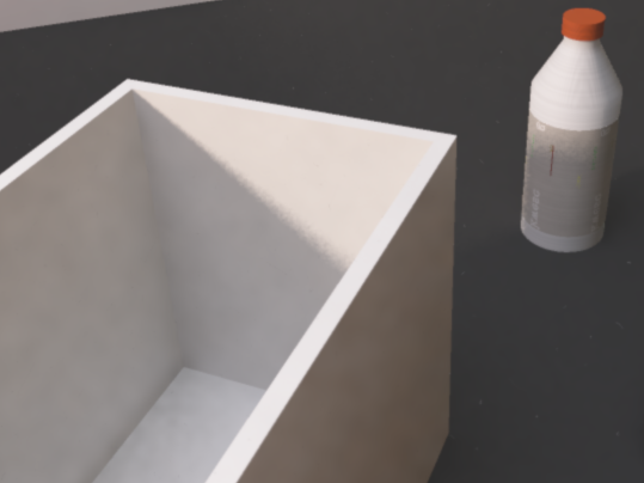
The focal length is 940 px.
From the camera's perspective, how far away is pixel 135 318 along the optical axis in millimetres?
599

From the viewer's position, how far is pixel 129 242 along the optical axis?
0.574 meters

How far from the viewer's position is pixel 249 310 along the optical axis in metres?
0.608

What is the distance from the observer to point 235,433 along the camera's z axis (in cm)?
61.8

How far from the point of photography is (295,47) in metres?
1.098

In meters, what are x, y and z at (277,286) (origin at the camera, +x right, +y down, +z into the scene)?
(-0.027, 0.027, 0.585)

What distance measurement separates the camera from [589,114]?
680 millimetres

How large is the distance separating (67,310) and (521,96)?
0.593 m

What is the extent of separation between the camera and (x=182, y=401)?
2.113 ft

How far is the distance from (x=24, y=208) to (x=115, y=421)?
7.02 inches

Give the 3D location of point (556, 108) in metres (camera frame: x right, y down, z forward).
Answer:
(0.173, -0.098, 0.685)

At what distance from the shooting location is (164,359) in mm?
643

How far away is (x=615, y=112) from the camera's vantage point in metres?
0.693

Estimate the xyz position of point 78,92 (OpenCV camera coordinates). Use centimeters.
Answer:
(-26.3, -16.1, 103.1)
